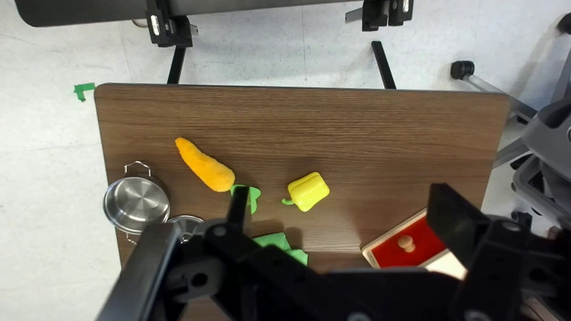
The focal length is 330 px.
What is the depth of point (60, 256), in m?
1.456
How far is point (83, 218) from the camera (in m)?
1.390
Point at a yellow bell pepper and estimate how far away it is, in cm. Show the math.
Pixel: (308, 191)
Endpoints: (296, 180), (312, 206)
Size in pixels = sqrt((312 - 296)^2 + (206 - 180)^2) = 31 px
Real size: about 4.8 cm
Distance = focal length * real size / size in pixels = 330 * 4.8 / 31 = 51.1 cm
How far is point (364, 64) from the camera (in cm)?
114.9
